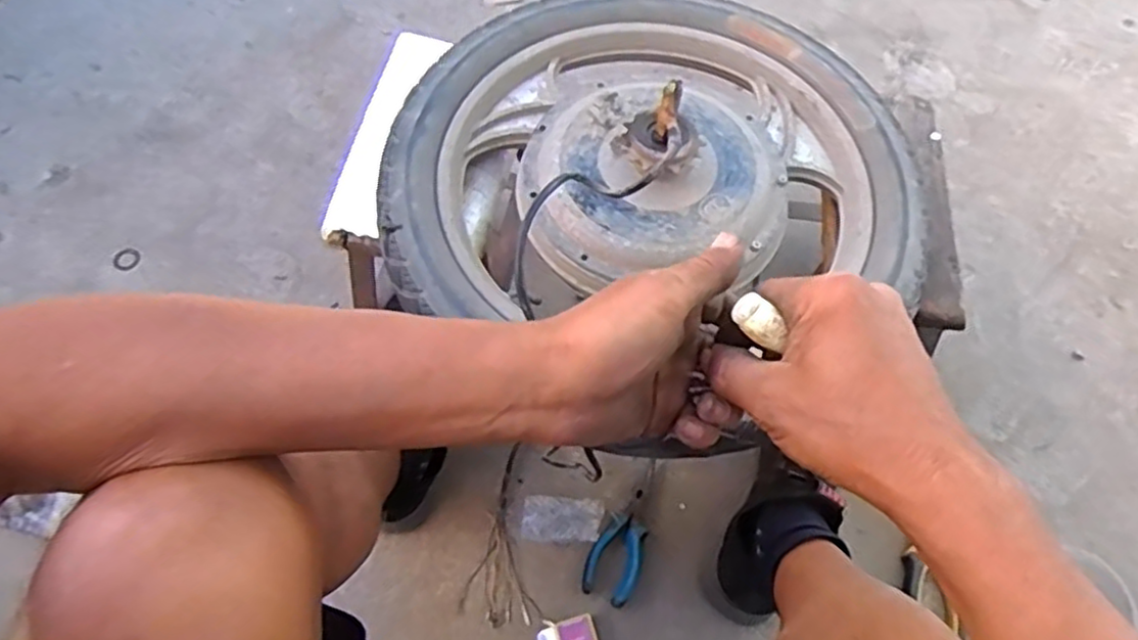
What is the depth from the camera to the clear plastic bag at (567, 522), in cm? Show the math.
Edge pixels: (520, 517), (601, 522)
True span parallel to the image plane ≈ 8.8 cm
Span in the image = √((601 - 520)² + (522 - 517)²) = 81 px
Focal length ≈ 690 px
Distance from the camera = focal length · true span / span in the image = 690 · 8.8 / 81 = 75.0 cm
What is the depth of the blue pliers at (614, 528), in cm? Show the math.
Edge pixels: (655, 459), (615, 608)
True span parallel to the image plane ≈ 16.7 cm
Span in the image = √((655 - 615)² + (608 - 459)²) = 154 px
Distance from the camera = focal length · true span / span in the image = 690 · 16.7 / 154 = 74.8 cm
